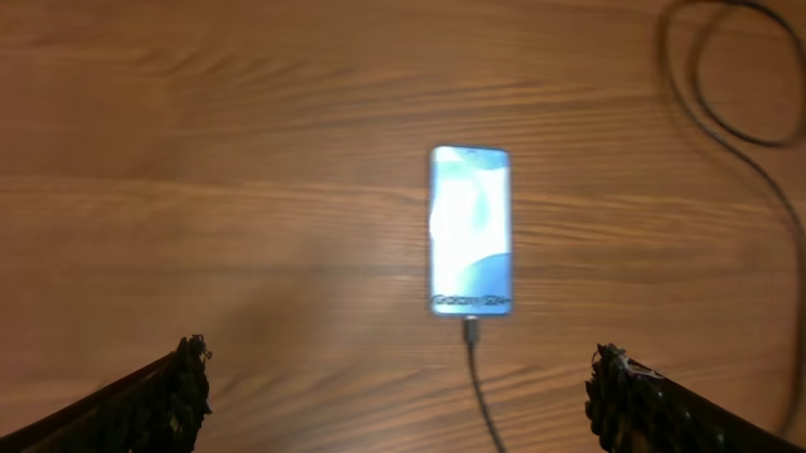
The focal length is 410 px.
The phone located at (471,196) sits 0.301 m from the gripper's fingertips.
